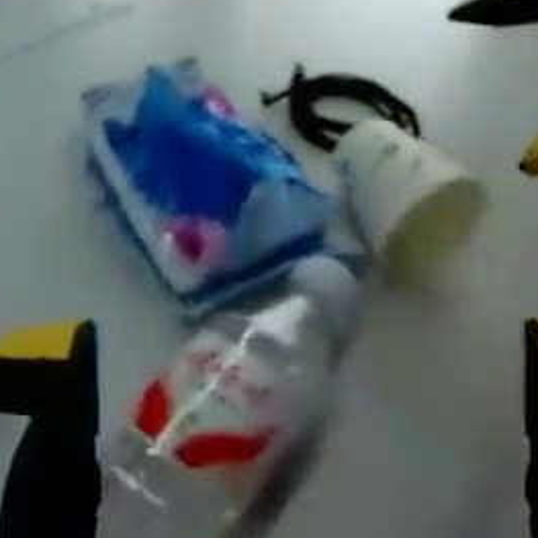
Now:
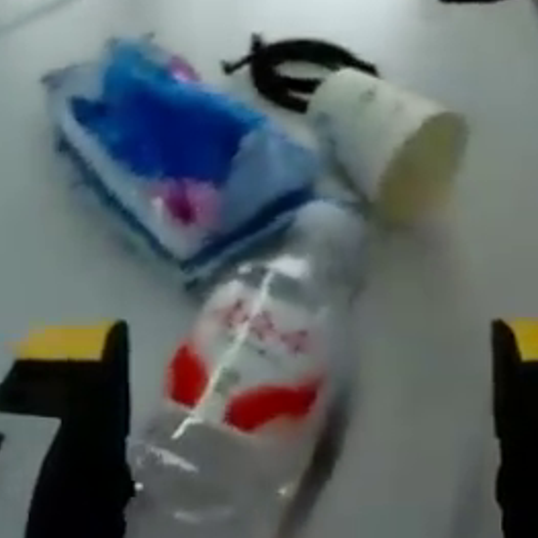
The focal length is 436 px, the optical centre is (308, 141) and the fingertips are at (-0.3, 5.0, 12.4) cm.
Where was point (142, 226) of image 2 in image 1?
[150, 257]
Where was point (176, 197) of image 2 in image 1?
[187, 233]
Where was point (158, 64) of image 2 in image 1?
[191, 95]
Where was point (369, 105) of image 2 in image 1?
[389, 159]
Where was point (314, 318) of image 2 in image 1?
[281, 375]
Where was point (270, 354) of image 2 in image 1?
[231, 403]
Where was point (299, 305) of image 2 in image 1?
[270, 363]
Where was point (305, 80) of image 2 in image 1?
[337, 123]
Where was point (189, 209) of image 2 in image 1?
[197, 246]
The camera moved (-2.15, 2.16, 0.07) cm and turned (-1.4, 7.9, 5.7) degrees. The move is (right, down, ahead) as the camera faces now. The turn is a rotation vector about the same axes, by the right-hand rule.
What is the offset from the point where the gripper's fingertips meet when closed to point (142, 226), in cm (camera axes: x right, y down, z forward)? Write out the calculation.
Match in image 1: (150, 257)
Lens distortion: significant, but it mostly cancels in the depth
Without the rotation = (150, 257) rotated by (1.4, -7.9, -5.7) degrees = (92, 271)
Parallax in x = 92 - 142 = -50 px
Pixels from centre = 92 - 308 = -216 px
Depth = (focal length * move right - pixels from centre * move ahead) / parallax = (436 * (-2.15) - (-216) * 0.07) / (-50) = (-937.4 - (-15.12)) / (-50) = -922.28 / (-50) = 18.4 cm
Right of the camera ~ -7.5 cm
Down from the camera ~ 3.8 cm
Offset = (right, down, depth) - fingertips = (-7.5, 3.8, 18.4) - (-0.3, 5.0, 12.4) = (-7.2, -1.2, 6.0) cm
Would the fingertips close on that exact spot? no
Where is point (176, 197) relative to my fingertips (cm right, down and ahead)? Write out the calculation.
Match in image 1: (187, 233)
Lens distortion: small
Without the rotation = (187, 233) rotated by (1.4, -7.9, -5.7) degrees = (130, 241)
Parallax in x = 130 - 176 = -46 px
Pixels from centre = 130 - 308 = -178 px
Depth = (focal length * move right - pixels from centre * move ahead) / parallax = (436 * (-2.15) - (-178) * 0.07) / (-46) = (-937.4 - (-12.46)) / (-46) = -924.94 / (-46) = 20.1 cm
Right of the camera ~ -6.3 cm
Down from the camera ~ 2.7 cm
Offset = (right, down, depth) - fingertips = (-6.3, 2.7, 20.1) - (-0.3, 5.0, 12.4) = (-6.0, -2.3, 7.7) cm
Would the fingertips close on that exact spot? no
